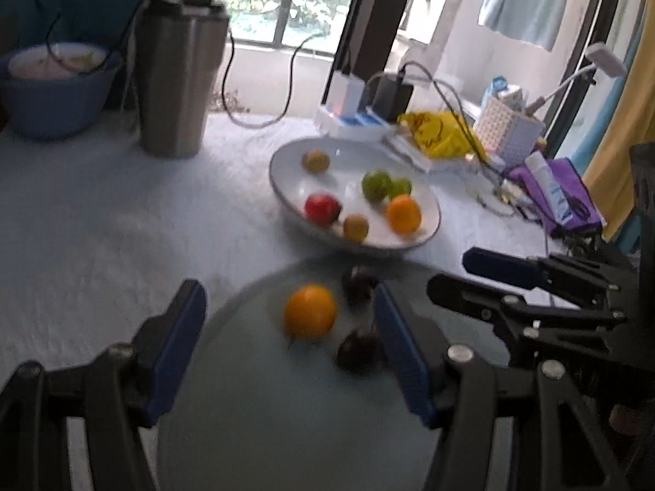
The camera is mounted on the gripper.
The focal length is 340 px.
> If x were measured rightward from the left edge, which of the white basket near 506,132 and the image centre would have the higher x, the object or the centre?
the object
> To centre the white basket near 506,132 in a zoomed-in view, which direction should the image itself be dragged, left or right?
left
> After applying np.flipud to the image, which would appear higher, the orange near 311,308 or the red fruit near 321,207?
the orange
